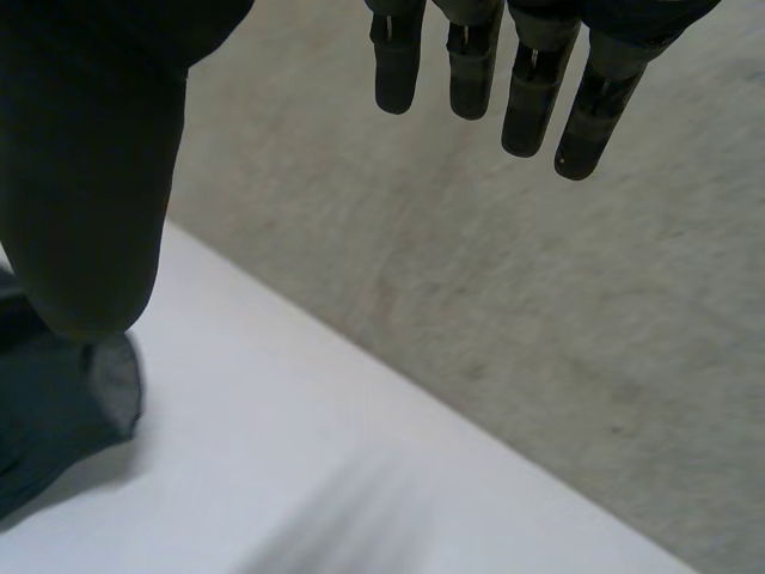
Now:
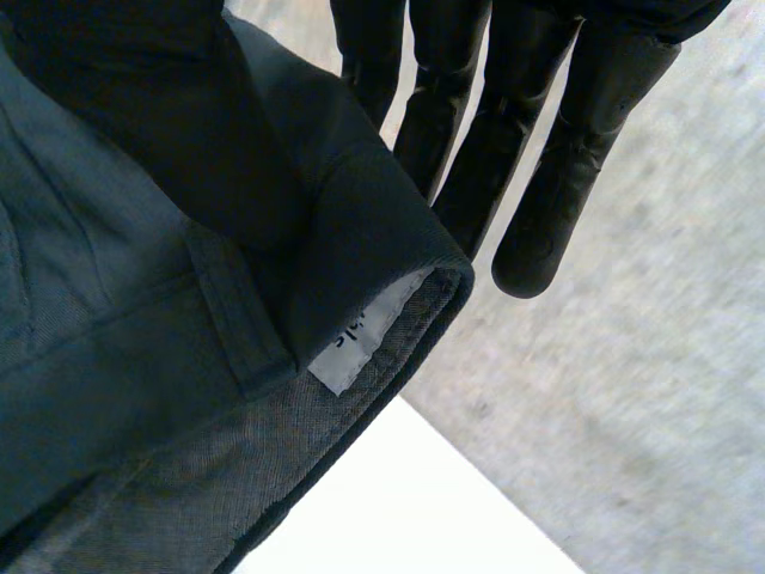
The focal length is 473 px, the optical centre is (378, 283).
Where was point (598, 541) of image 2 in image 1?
[599, 470]
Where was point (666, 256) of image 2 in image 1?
[619, 201]
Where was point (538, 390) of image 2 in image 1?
[525, 343]
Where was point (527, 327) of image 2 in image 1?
[506, 286]
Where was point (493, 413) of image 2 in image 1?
[486, 372]
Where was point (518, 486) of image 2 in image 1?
[520, 435]
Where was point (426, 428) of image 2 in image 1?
[427, 397]
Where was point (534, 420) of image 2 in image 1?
[526, 371]
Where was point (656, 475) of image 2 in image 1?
[641, 400]
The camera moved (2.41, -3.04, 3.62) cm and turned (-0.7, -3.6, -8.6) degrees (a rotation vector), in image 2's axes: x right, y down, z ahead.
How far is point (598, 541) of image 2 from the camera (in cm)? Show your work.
Same point in image 1: (599, 470)
Lens distortion: small
With the camera's turn undone = (599, 470) rotated by (0.7, 3.6, 8.6) degrees = (604, 503)
Shift in y = 503 - 541 = -38 px
Pixels from centre = 503 - 283 = 220 px
Depth = (focal length · move down - pixels from centre · move ahead) / shift = (473 · (-3.04) - 220 · 3.62) / (-38) = (-1437.92 - 796.4) / (-38) = -2234.32 / (-38) = 58.8 cm
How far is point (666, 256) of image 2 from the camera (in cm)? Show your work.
Same point in image 1: (619, 201)
Lens distortion: small
With the camera's turn undone = (619, 201) rotated by (0.7, 3.6, 8.6) degrees = (669, 233)
Shift in y = 233 - 256 = -23 px
Pixels from centre = 233 - 283 = -50 px
Depth = (focal length · move down - pixels from centre · move ahead) / shift = (473 · (-3.04) - (-50) · 3.62) / (-23) = (-1437.92 - (-181)) / (-23) = -1256.92 / (-23) = 54.6 cm
